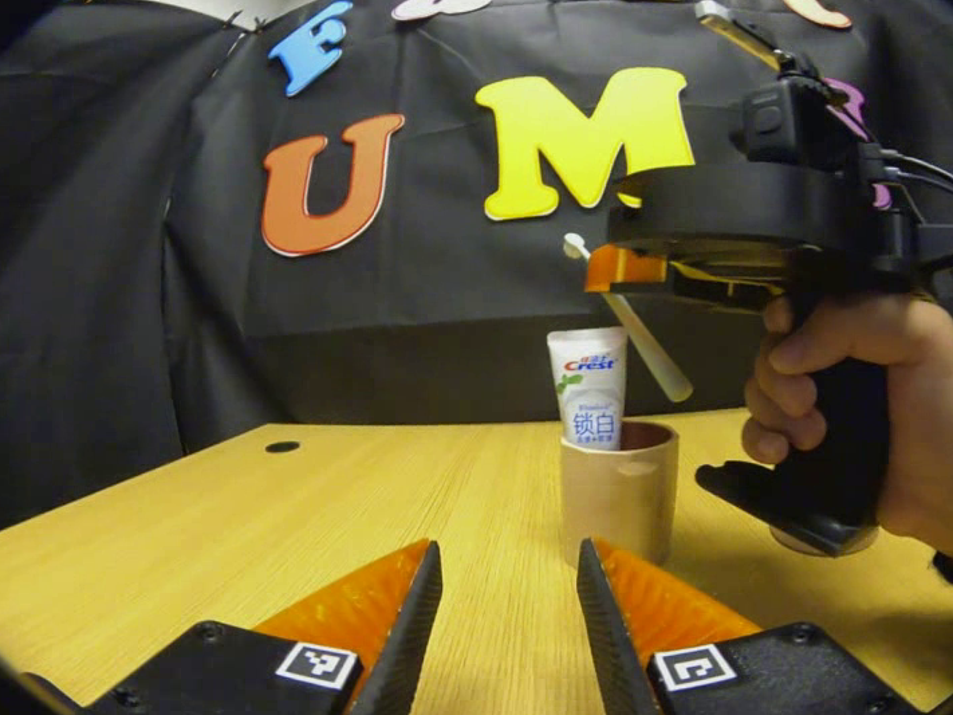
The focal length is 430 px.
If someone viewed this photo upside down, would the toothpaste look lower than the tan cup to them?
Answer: yes
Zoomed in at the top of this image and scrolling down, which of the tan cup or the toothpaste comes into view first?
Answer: the toothpaste
